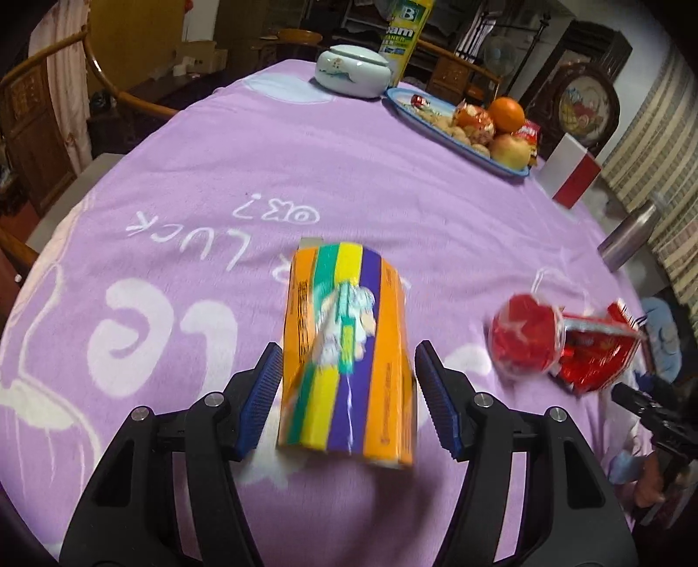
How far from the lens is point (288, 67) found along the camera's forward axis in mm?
430

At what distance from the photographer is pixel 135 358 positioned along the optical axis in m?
0.094

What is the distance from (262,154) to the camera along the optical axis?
20.9cm

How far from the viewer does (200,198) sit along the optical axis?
0.160 metres

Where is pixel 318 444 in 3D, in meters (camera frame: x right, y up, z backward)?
(-0.009, -0.050, -0.070)

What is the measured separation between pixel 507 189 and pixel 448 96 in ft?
3.542

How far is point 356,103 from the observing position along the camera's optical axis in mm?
362

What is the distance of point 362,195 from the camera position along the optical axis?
21.2 centimetres

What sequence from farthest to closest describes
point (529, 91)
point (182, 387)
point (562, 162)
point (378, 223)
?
1. point (529, 91)
2. point (562, 162)
3. point (378, 223)
4. point (182, 387)

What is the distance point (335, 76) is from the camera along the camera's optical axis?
1.143 feet

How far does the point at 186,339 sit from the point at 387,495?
12.1 cm

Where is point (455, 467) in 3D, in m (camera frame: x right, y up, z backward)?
(0.056, -0.100, -0.108)

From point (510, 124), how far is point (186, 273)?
0.503 metres

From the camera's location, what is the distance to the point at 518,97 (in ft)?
4.794

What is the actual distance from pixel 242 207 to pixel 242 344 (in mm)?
95

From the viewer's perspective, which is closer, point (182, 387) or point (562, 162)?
point (182, 387)

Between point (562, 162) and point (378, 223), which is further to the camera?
point (562, 162)
